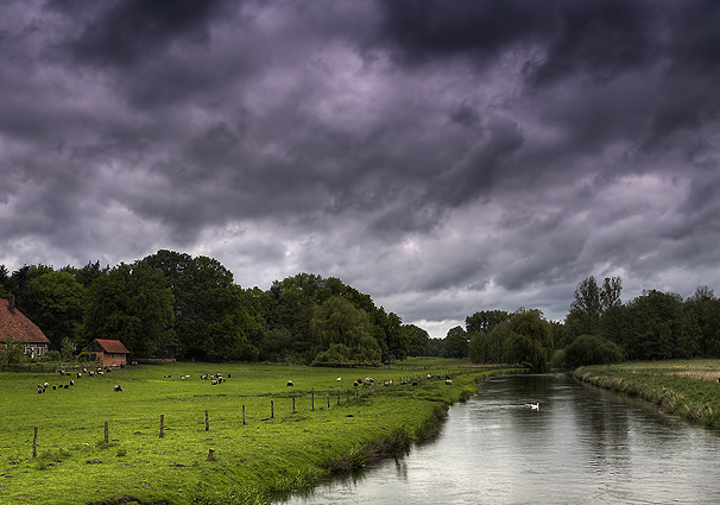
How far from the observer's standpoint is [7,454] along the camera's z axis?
24.6 m

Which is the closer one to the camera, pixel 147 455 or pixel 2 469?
pixel 2 469

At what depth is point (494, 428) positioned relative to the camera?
47.0 m

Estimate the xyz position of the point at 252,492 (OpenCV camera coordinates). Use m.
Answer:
(-3.90, 8.69, 23.44)

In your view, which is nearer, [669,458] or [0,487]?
[0,487]

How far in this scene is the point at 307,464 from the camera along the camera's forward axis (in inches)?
1135

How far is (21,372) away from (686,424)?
61.4 meters

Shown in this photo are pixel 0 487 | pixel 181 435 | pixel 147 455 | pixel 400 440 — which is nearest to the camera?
pixel 0 487

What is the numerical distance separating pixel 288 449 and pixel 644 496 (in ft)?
48.2

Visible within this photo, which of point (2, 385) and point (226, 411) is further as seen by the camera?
point (2, 385)

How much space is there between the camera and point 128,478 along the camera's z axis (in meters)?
21.9

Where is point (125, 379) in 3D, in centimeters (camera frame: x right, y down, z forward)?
(-2633, 1429, 7154)

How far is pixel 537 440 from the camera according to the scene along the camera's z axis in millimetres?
41606

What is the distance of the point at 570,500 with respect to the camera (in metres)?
25.7

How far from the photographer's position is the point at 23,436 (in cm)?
2964

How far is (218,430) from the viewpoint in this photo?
34420mm

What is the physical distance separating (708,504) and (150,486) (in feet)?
65.1

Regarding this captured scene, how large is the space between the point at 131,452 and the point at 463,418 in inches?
1287

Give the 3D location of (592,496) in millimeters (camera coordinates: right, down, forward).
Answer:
(8935, 9463, 26477)

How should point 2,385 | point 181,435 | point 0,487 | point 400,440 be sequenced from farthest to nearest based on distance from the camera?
point 2,385 > point 400,440 > point 181,435 > point 0,487

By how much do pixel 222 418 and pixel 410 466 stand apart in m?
13.5

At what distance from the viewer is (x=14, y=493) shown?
1863 centimetres

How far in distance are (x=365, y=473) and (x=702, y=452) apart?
18451mm
